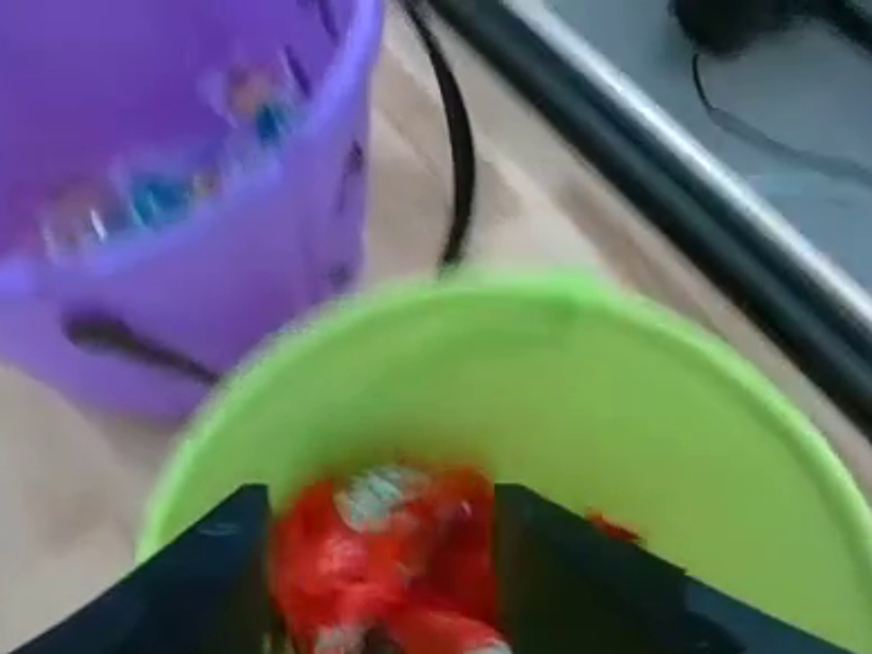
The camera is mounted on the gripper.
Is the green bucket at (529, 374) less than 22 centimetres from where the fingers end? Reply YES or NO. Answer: YES
